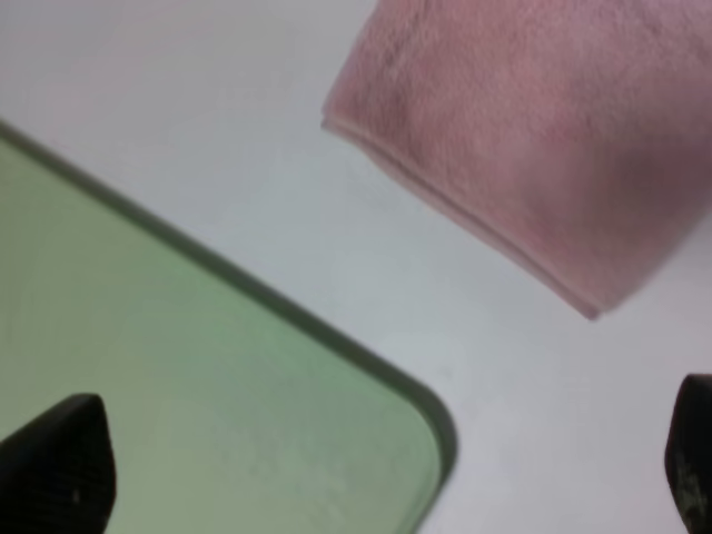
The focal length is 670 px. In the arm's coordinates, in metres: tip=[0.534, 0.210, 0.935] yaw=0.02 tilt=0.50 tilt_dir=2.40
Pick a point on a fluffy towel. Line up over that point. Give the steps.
Fluffy towel: pixel (550, 121)
Spot straight below the gripper: (528, 311)
Offset right in the picture ≈ 0.012 m
Offset up in the picture ≈ 0.080 m
Picture right, in the arm's axes = (cos(yaw), sin(yaw)) = (cos(0.02), sin(0.02)) = (1.000, 0.020)
Picture up, in the arm's axes = (-sin(yaw), cos(yaw)) = (-0.020, 1.000)
Move = offset right × picture right + offset up × picture up = 0.012 × (1.000, 0.020) + 0.080 × (-0.020, 1.000) = (0.010, 0.080) m
New position = tip + move = (0.534, 0.210) + (0.010, 0.080) = (0.544, 0.290) m
Length of the move = √(0.010² + 0.080²) = 0.081 m
Lined up before moving (within 0.02 m)? 0.081 ≥ 0.02, so no
